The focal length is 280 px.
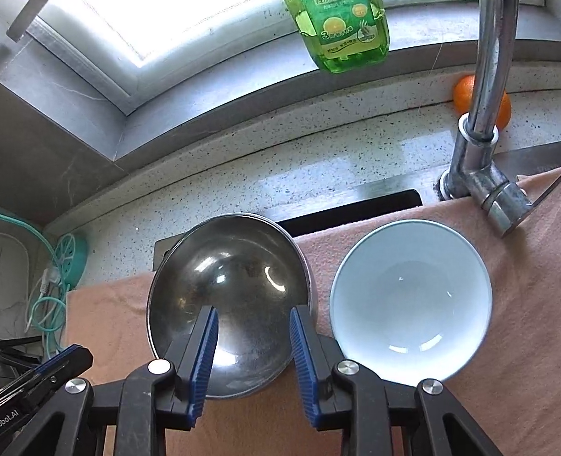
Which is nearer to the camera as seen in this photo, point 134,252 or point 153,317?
point 153,317

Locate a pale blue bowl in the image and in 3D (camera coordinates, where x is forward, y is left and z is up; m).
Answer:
(410,302), at (0.188, -0.097, -0.053)

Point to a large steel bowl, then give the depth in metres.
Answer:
(231, 302), 0.228 metres

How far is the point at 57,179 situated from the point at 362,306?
0.510 meters

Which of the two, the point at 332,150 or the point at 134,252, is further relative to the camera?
the point at 134,252

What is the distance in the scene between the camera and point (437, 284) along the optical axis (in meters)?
0.180

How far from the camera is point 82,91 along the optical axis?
1.081 feet

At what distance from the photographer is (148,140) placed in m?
0.360

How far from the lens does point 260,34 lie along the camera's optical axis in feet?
1.096

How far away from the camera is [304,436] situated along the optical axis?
19.3 centimetres

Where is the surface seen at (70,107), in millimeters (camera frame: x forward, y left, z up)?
(305, 303, 185)

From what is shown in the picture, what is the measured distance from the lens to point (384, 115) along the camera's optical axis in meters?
0.330

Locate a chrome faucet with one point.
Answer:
(486, 105)

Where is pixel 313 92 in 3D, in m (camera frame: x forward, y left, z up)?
(0.312, -0.042, 0.162)

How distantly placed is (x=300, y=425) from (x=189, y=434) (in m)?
0.124

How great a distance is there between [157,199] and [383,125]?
35.5 centimetres

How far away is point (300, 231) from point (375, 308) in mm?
142

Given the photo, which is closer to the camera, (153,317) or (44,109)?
(153,317)

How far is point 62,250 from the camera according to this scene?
1.514 ft

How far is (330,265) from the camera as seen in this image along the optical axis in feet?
0.824
